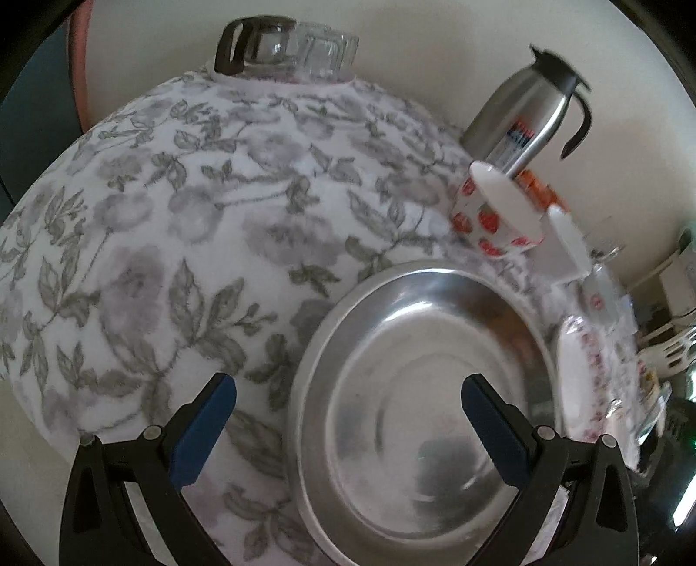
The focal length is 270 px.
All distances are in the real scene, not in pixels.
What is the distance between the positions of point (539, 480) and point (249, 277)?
0.600ft

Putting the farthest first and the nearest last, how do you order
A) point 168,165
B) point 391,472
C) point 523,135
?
1. point 523,135
2. point 168,165
3. point 391,472

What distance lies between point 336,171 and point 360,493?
0.881 ft

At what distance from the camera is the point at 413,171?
0.288 m

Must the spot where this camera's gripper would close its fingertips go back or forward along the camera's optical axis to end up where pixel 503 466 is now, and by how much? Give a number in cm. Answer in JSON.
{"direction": "back", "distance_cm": 6.5}

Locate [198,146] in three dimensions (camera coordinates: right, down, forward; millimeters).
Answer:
(-150, -153, 206)

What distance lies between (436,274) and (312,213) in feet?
0.361

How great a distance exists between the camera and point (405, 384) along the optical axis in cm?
17.5

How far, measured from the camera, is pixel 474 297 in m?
0.201

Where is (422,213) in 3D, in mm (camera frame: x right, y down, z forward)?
(77, -88, 255)

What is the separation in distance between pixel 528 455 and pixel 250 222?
212 millimetres

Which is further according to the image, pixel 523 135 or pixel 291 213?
pixel 523 135

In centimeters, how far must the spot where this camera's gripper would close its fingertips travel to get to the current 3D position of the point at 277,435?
6.0

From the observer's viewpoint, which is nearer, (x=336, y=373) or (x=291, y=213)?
(x=336, y=373)

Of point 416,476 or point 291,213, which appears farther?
point 291,213

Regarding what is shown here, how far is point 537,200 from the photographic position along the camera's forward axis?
379 mm

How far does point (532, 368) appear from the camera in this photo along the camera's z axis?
19.6 cm

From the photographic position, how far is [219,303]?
157mm

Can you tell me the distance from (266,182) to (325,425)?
19.6 centimetres

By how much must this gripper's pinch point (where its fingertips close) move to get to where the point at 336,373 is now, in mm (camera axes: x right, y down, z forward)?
(-6, 11, 31)

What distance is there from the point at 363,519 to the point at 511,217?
341mm

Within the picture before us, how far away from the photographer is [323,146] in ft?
0.842

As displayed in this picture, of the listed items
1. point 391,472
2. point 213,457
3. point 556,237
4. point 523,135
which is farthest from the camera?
point 523,135

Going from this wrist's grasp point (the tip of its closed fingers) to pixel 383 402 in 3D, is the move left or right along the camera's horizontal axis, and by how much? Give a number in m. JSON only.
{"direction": "right", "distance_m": 0.024}

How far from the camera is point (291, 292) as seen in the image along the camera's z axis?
17.7cm

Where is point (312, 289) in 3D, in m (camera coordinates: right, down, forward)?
(-0.023, -0.007, 0.183)

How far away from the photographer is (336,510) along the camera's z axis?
11.7cm
